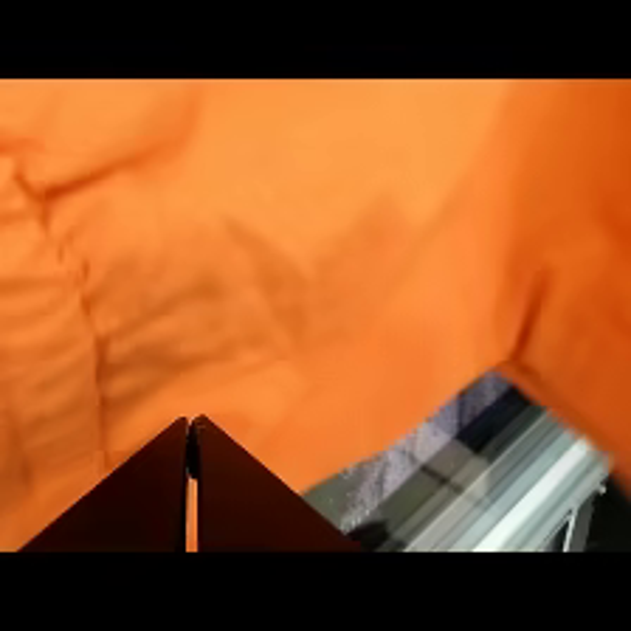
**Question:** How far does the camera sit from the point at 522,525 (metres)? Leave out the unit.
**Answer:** 0.576

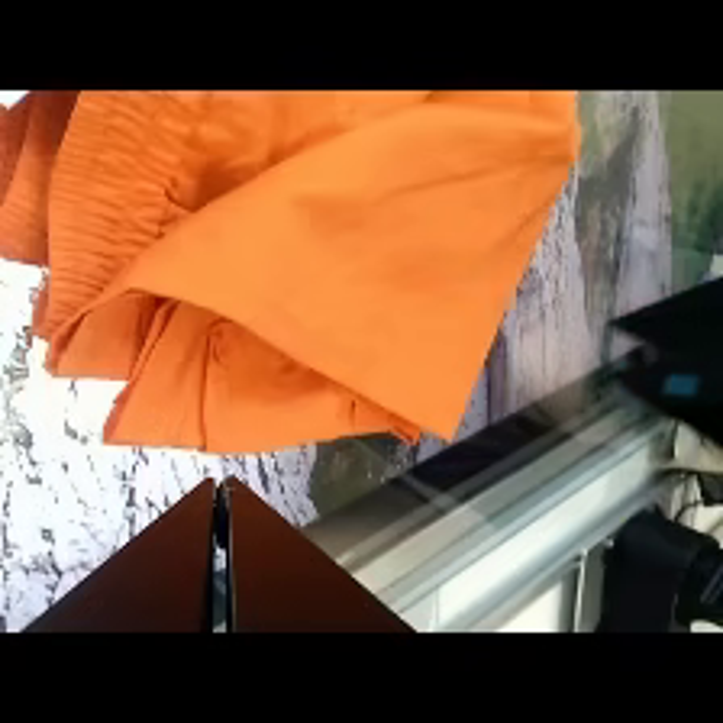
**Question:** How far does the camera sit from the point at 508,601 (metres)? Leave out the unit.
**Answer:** 0.675

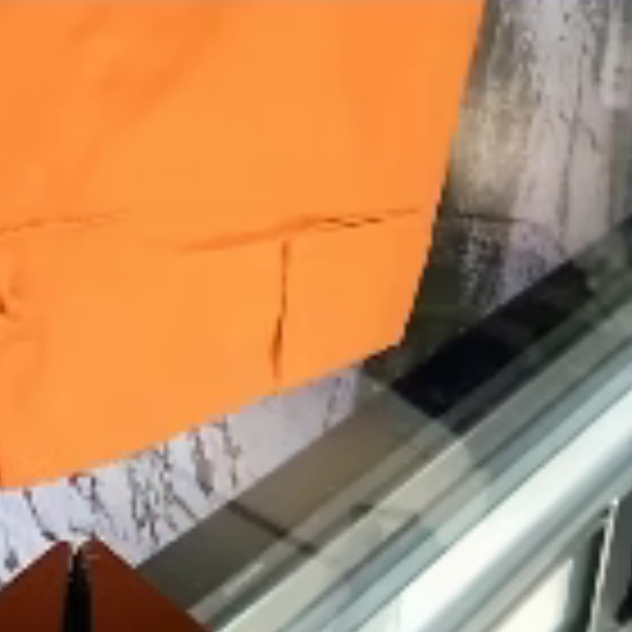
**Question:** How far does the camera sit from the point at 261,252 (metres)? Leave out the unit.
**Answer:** 0.378

